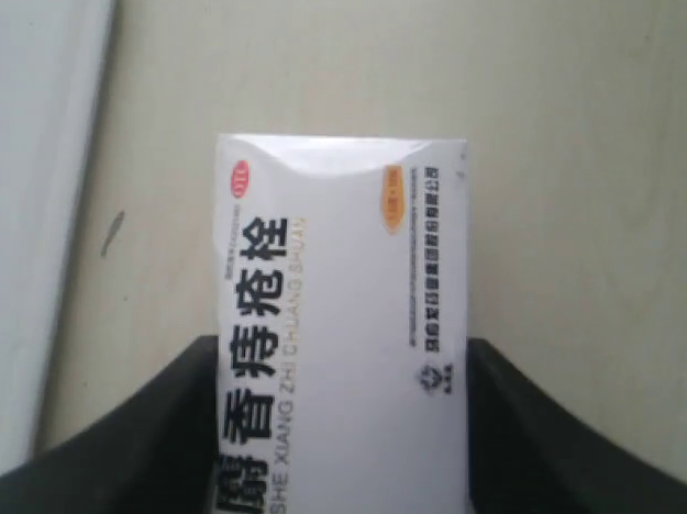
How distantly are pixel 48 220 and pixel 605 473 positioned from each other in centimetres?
14.0

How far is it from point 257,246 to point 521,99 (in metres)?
0.096

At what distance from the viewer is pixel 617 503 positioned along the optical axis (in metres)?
0.063

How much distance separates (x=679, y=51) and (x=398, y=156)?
0.109 metres

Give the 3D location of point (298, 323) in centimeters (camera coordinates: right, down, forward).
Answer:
(-0.9, 1.3, 10.3)

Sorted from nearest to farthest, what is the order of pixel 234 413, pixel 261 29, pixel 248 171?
pixel 234 413 → pixel 248 171 → pixel 261 29

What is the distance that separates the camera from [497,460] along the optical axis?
0.074m

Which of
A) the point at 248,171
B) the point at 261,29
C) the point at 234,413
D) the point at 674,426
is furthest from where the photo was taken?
the point at 261,29

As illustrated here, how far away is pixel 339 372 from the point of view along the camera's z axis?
0.101m

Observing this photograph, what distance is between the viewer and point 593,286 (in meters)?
0.146

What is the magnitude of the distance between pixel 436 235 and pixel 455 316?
1.6 centimetres

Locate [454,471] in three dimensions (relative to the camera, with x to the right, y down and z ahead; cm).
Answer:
(1.6, 3.1, 8.1)

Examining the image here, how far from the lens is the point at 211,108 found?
15.6cm

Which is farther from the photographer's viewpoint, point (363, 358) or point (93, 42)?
point (93, 42)

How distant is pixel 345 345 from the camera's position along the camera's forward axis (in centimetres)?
10.2

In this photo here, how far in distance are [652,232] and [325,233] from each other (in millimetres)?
97

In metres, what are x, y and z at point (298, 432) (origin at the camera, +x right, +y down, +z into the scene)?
(-0.008, 0.032, 0.100)

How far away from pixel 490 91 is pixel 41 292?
5.33 inches

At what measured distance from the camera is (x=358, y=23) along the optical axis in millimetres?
162

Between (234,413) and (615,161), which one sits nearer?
(234,413)

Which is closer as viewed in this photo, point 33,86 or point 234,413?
point 234,413

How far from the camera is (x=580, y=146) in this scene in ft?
0.504

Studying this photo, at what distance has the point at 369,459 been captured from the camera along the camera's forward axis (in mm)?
98
